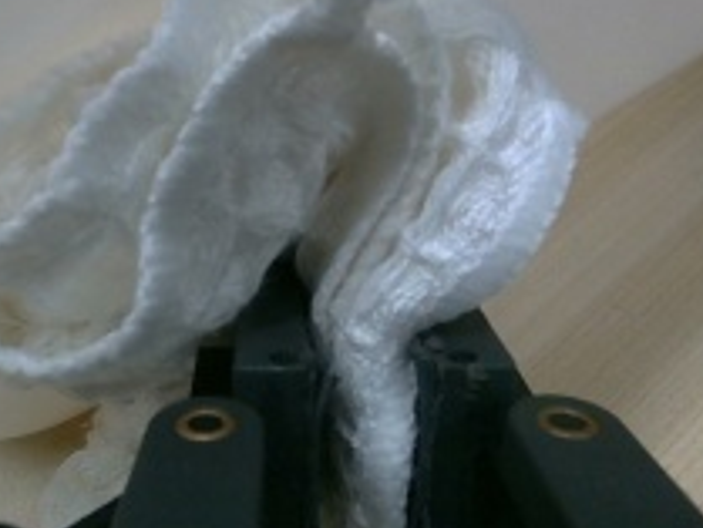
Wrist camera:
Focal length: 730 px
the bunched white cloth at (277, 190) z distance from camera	8.7 cm
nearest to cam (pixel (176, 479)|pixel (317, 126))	Pixel (176, 479)
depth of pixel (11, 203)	7.9 cm
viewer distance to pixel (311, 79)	8.2 cm
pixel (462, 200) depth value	8.5 cm
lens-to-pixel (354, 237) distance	8.8 cm
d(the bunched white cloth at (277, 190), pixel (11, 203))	3.1 cm
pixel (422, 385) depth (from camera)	8.4 cm
